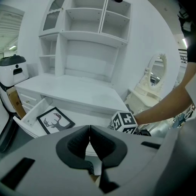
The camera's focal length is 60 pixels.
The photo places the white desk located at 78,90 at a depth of 44.9cm.
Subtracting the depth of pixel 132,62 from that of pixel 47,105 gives -43.4cm.
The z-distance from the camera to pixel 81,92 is 43.0cm.
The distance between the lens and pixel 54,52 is 60.3cm.
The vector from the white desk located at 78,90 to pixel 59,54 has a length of 56.4cm.
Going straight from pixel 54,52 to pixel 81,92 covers 86.3cm.
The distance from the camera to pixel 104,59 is 74.1cm.
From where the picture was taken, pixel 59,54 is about 50.9cm away.
